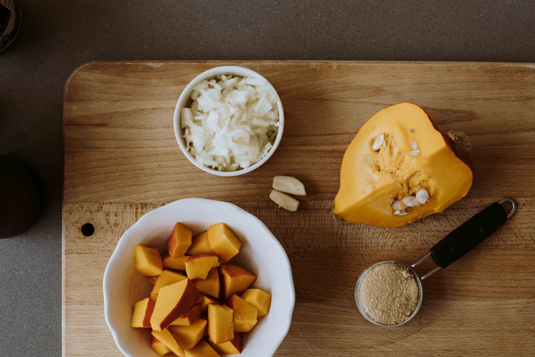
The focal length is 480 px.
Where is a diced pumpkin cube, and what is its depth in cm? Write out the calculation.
Pixel: (173, 303)
Edge pixels: (152, 327), (192, 282)
Size in pixels = sqrt((192 - 152)**2 + (327 - 282)**2) = 60 px
Real size ~ 4.5 cm
Depth = focal length * real size / size in pixels = 480 * 4.5 / 60 = 36.0 cm
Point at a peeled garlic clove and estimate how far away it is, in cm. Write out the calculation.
Pixel: (289, 185)
Edge pixels: (273, 180), (306, 192)
Size in pixels = sqrt((306 - 273)**2 + (192 - 180)**2) = 35 px
Real size ~ 3.2 cm
Depth = focal length * real size / size in pixels = 480 * 3.2 / 35 = 43.9 cm
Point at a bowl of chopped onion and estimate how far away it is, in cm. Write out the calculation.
Pixel: (228, 120)
Edge pixels: (191, 162), (266, 80)
Size in pixels = sqrt((266 - 191)**2 + (162 - 80)**2) = 111 px
Real size ~ 9.4 cm
Depth = focal length * real size / size in pixels = 480 * 9.4 / 111 = 40.6 cm
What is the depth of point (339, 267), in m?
0.432
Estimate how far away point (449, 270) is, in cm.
43.4
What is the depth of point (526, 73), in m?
0.439
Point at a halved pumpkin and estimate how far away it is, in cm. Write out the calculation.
Pixel: (399, 170)
Edge pixels: (332, 210), (450, 142)
Size in pixels = sqrt((450 - 332)**2 + (210 - 142)**2) = 136 px
Real size ~ 10.9 cm
Depth = focal length * real size / size in pixels = 480 * 10.9 / 136 = 38.5 cm
